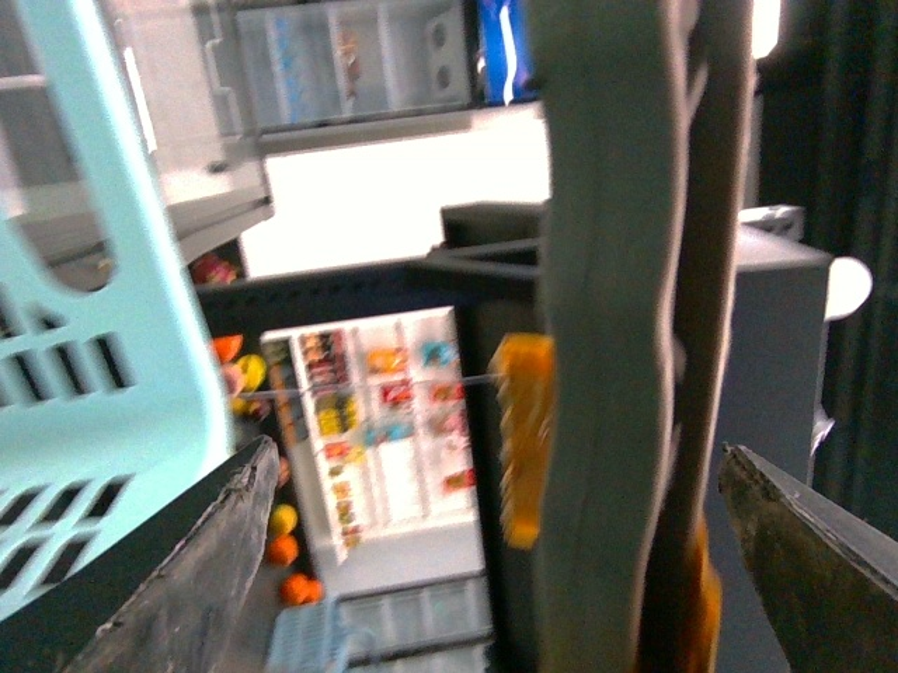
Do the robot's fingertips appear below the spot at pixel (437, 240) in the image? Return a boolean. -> true
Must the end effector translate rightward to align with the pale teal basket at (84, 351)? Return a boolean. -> false
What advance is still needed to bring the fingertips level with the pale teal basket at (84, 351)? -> 4.7 inches
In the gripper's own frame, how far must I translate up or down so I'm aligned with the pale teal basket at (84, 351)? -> 1.9 inches down
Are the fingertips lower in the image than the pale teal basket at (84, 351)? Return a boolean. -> true
